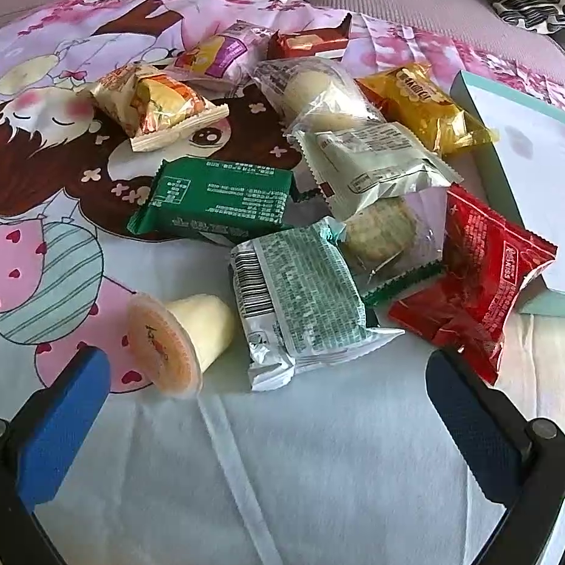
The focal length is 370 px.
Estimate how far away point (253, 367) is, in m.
0.148
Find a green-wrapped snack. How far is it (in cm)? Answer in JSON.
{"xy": [198, 199], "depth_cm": 18.1}
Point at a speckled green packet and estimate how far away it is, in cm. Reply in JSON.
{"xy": [299, 306], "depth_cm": 15.1}
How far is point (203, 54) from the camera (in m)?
0.253
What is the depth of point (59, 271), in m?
0.174
